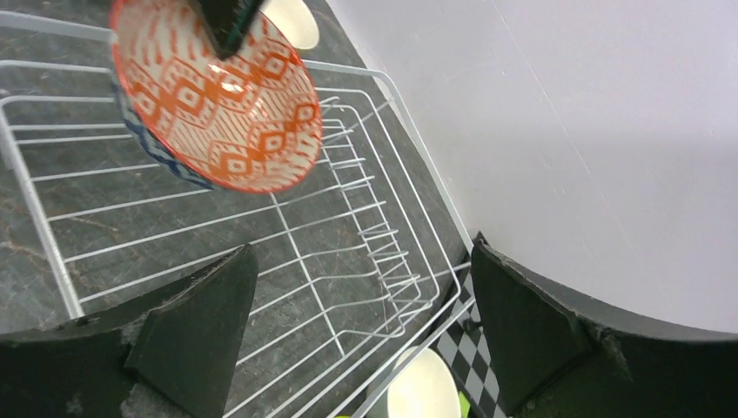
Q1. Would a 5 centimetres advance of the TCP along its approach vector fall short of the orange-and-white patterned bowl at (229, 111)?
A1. yes

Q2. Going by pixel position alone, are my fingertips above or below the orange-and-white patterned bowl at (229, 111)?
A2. The fingertips appear below the orange-and-white patterned bowl at (229, 111) in the photo.

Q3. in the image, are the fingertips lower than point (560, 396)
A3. No.

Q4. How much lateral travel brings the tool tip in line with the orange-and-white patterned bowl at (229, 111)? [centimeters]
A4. Looks like 8.6 centimetres to the left.

